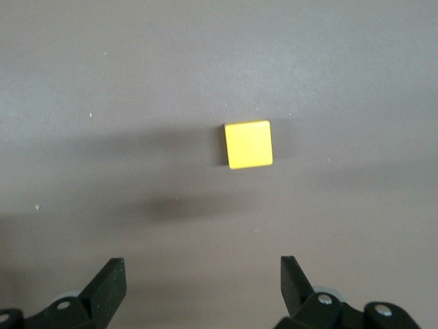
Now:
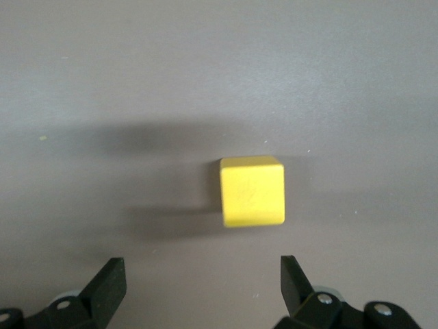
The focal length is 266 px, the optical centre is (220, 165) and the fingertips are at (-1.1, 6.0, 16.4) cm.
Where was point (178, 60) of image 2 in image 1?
[188, 50]
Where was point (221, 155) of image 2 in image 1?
[224, 121]
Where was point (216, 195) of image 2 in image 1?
[222, 148]
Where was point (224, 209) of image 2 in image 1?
[229, 156]
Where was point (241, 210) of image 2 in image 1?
[241, 156]
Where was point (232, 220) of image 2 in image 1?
[234, 163]
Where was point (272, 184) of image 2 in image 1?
[262, 135]
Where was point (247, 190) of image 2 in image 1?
[244, 140]
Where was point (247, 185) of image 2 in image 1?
[244, 137]
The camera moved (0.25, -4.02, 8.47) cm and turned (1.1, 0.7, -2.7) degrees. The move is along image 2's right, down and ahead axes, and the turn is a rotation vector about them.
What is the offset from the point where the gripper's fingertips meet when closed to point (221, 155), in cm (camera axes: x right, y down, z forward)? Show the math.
Match in image 1: (224, 121)
Lens distortion: small
Corrected for the turn = (224, 121) rotated by (-1.1, -0.7, 2.7) degrees = (223, 126)
Shift in y = 126 − 155 = -29 px
Pixels from centre = 126 − 165 = -39 px
Depth = (focal length × move down − pixels from centre × move ahead) ÷ shift = (266 × (-4.02) − (-39) × 8.47) ÷ (-29) = (-1069.32 − (-330.33)) ÷ (-29) = -738.99 ÷ (-29) = 25.5 cm
Right of the camera = (x − centre x) × depth ÷ focal length = (221 − 220) × 25.5 ÷ 266 = 0.1 cm
Down from the camera = (y − centre y) × depth ÷ focal length = (155 − 165) × 25.5 ÷ 266 = -1.0 cm
Offset = (right, down, depth) − fingertips = (0.1, -1.0, 25.5) − (-1.1, 6.0, 16.4) = (1.2, -7.0, 9.1) cm
Between the fingers? no
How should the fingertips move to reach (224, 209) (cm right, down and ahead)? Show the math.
Match in image 1: (229, 156)
Lens distortion: small
Corrected for the turn = (229, 156) rotated by (-1.1, -0.7, 2.7) degrees = (226, 161)
Shift in y = 161 − 209 = -48 px
Pixels from centre = 161 − 165 = -4 px
Depth = (focal length × move down − pixels from centre × move ahead) ÷ shift = (266 × (-4.02) − (-4) × 8.47) ÷ (-48) = (-1069.32 − (-33.88)) ÷ (-48) = -1035.44 ÷ (-48) = 21.6 cm
Right of the camera = (x − centre x) × depth ÷ focal length = (224 − 220) × 21.6 ÷ 266 = 0.3 cm
Down from the camera = (y − centre y) × depth ÷ focal length = (209 − 165) × 21.6 ÷ 266 = 3.6 cm
Offset = (right, down, depth) − fingertips = (0.3, 3.6, 21.6) − (-1.1, 6.0, 16.4) = (1.4, -2.4, 5.2) cm
Between the fingers? no
